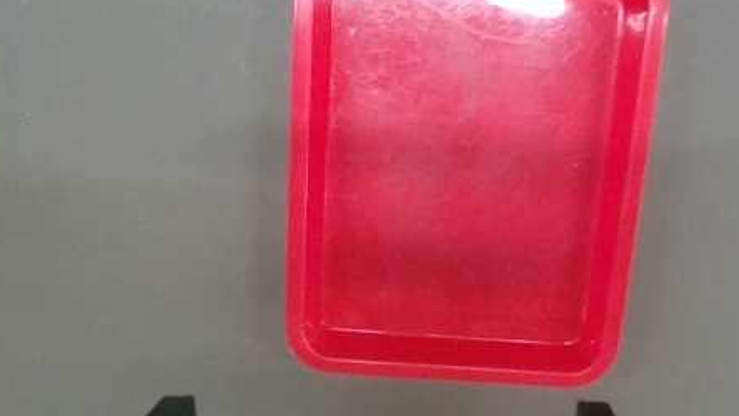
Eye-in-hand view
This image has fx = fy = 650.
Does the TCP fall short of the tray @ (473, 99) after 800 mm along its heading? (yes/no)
no
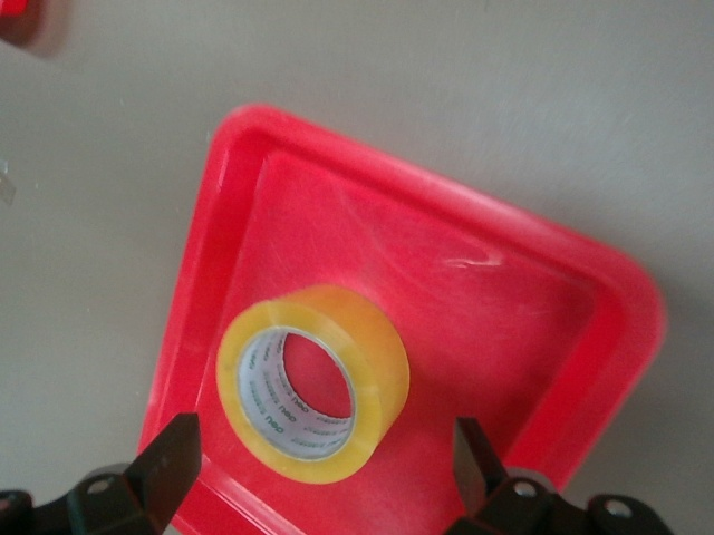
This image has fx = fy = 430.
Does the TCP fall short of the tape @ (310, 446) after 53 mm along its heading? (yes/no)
yes
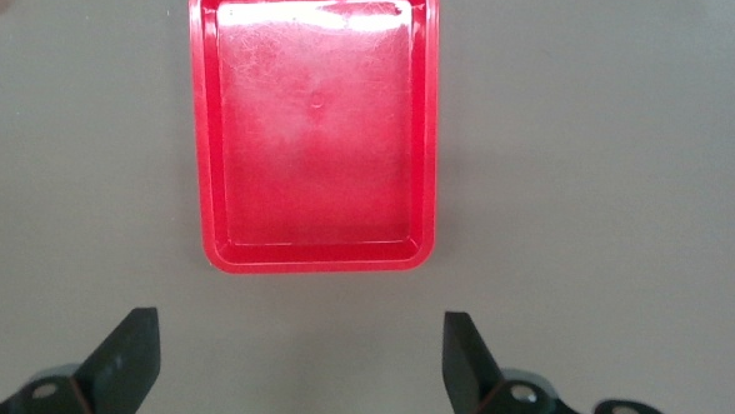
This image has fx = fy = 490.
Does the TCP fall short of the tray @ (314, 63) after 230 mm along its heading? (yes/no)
yes
